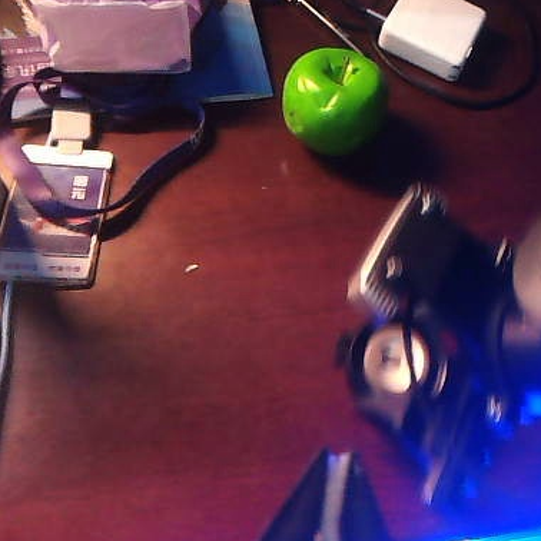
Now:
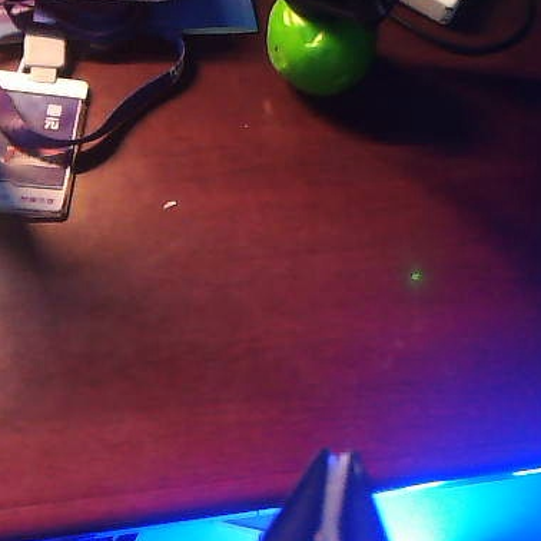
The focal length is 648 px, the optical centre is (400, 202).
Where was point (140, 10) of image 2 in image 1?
[162, 82]
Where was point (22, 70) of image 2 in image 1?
[50, 144]
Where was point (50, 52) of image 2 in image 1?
[77, 125]
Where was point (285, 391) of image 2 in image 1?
[307, 451]
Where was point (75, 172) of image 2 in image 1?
[100, 240]
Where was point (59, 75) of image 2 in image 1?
[85, 146]
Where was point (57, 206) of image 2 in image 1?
[84, 274]
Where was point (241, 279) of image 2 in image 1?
[261, 339]
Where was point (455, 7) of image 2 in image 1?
[462, 65]
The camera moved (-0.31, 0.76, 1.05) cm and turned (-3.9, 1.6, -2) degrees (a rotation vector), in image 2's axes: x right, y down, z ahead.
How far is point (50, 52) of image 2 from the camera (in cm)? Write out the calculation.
Match in image 1: (77, 125)
Lens distortion: small
Corrected for the turn = (77, 125) rotated by (3.9, -1.6, 2) degrees = (54, 66)
Disparity in y = 66 − 52 = 14 px
Pixels from centre = 66 − 202 = -136 px
Depth = (focal length × move down − pixels from centre × move ahead) / disparity = (648 × 0.76 − (-136) × 1.05) / 14 = (492.48 − (-142.8)) / 14 = 635.28 / 14 = 45.4 cm
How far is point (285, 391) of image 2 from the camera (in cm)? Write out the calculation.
Match in image 1: (307, 451)
Lens distortion: small
Corrected for the turn = (307, 451) rotated by (3.9, -1.6, 2) degrees = (283, 399)
Disparity in y = 399 − 391 = 8 px, too small to triangulate
Estimated depth ≈ 39.8 cm
